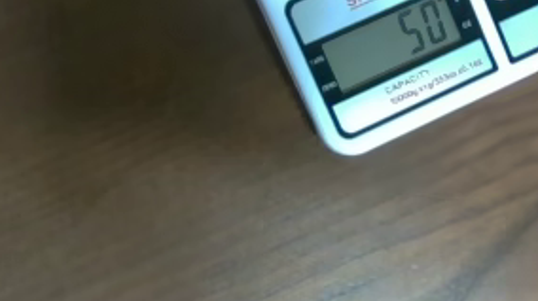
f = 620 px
Q1. Which way should the display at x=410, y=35 slide to reach the farther side edge of the photo, right or left?
A1. left

Q2. To get the display out of the picture by the shortest sideways route, do I slide it right or left?
A2. right

